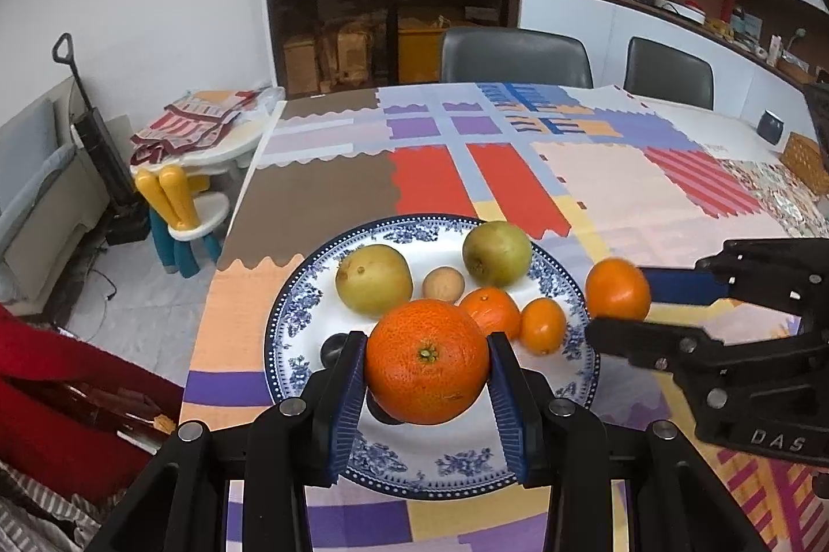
[request] Tell me how far into the scene the smaller orange at (489,305) sits, measured from the camera. Report lengths in inches. Reply in plain English.
[reply] Roughly 8.0 inches.
[request] What is the depth value of the blue-and-white plate? Report lengths in inches. Reply in plain English.
[reply] 6.4 inches from the camera.
[request] is the large orange at (425,370) thinner than 1 inch across
Write 1 for yes and 0 for no.
[reply] 0
[request] Please report the distance between the lens and the large orange at (425,370). Report lengths in inches. Reply in plain English.
[reply] Estimated at 3.7 inches.
